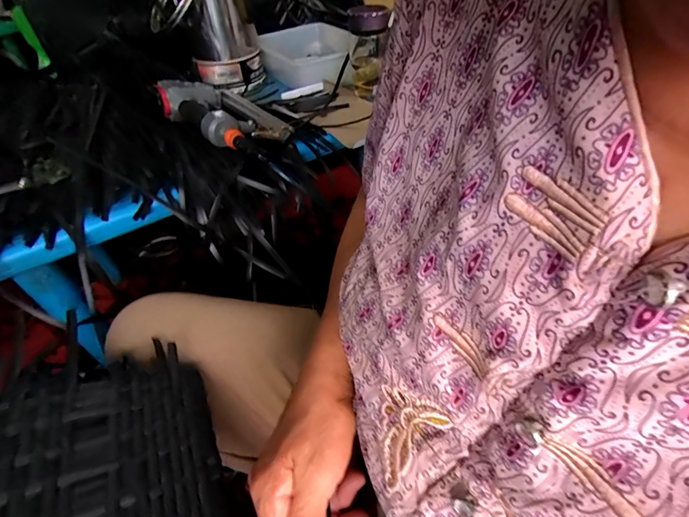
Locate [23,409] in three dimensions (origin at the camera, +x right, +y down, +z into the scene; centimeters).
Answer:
(-26.8, 12.6, 30.8)

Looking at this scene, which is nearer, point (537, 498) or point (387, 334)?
point (537, 498)

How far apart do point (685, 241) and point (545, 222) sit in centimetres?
4.0

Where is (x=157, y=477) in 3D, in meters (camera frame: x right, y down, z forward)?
(-0.155, 0.181, 0.306)

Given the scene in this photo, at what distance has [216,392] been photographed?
1.374 feet

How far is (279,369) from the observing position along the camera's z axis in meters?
0.440

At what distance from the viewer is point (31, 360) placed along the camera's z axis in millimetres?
920

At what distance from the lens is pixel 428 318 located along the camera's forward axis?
0.616ft

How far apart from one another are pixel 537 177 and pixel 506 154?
0.052 feet

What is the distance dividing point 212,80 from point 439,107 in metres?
0.792

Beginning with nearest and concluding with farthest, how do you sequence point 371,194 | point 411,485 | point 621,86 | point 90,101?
1. point 621,86
2. point 411,485
3. point 371,194
4. point 90,101

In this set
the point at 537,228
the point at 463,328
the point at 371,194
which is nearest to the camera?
the point at 537,228

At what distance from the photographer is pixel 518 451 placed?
6.17 inches

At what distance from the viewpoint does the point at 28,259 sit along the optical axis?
1.632 feet

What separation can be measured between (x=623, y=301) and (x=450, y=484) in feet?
0.449

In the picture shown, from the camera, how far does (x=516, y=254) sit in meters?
0.147

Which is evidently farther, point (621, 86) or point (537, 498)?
point (537, 498)

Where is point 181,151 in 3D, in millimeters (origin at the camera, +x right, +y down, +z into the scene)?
(-262, -172, 594)

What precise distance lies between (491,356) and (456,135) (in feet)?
0.361

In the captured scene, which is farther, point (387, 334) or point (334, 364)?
point (334, 364)

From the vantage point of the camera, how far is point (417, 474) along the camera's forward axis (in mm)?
206

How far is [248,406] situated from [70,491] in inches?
6.78

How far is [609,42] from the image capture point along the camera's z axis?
0.377 ft
